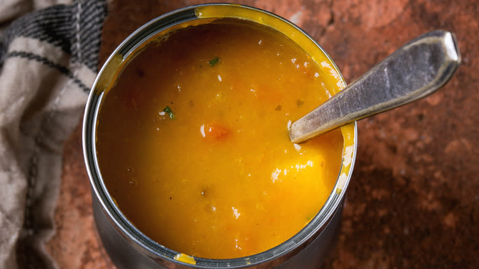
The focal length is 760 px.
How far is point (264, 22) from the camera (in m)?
0.349
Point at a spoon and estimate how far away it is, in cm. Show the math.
Position in the image: (386, 85)
Edge pixels: (290, 138), (456, 46)
Span in pixels = sqrt((456 - 290)^2 + (138 - 46)^2) = 190 px
Physical span ≈ 6.9 cm
Distance = focal length * physical span / span in pixels = 760 * 6.9 / 190 = 27.6 cm
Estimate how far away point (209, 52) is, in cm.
36.1
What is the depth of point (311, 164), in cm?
35.1
